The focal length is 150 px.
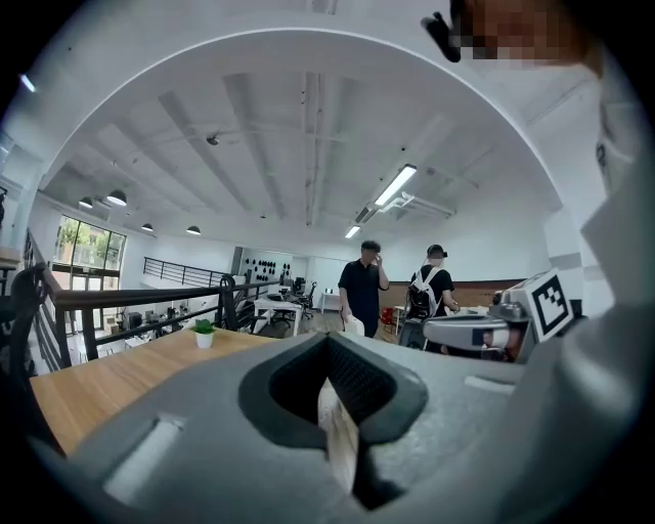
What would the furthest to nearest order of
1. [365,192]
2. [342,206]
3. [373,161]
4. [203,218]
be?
1. [203,218]
2. [342,206]
3. [365,192]
4. [373,161]

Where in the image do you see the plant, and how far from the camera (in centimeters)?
(204,329), 69.5 centimeters

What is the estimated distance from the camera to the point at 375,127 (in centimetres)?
183.6

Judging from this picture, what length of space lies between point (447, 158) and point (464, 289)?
2.306m

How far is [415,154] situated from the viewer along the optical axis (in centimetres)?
198.9

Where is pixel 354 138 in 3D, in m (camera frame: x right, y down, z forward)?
(0.459, -1.938, 2.118)

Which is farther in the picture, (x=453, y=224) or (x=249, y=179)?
(x=249, y=179)

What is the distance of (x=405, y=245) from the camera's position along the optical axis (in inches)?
173.17

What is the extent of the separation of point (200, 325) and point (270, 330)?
2764 mm

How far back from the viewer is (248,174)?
140.57 inches

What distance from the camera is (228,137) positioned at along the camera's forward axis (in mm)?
2164

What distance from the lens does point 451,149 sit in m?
1.733

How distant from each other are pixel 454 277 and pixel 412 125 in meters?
2.765

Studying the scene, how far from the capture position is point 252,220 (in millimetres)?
5795

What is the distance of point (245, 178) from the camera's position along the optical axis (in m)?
3.747

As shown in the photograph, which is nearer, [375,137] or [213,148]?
[375,137]

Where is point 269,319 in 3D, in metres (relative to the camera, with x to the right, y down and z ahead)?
(-1.390, 1.518, 3.533)

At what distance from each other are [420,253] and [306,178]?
3336 mm
